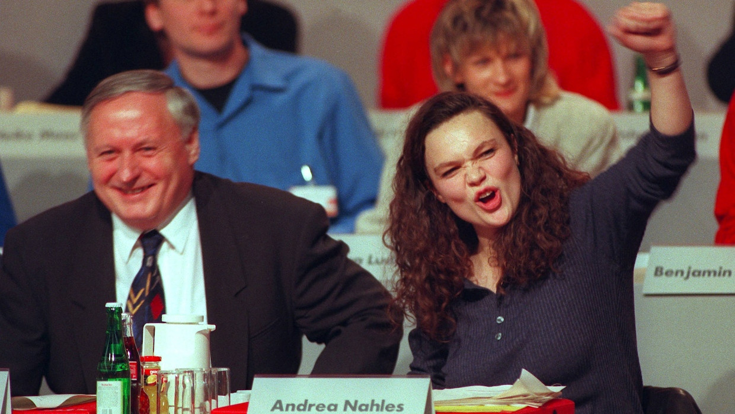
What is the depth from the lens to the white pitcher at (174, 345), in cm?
844.8
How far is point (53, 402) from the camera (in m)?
8.462
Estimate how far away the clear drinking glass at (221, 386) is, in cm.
843.9
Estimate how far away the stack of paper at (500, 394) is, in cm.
835.0
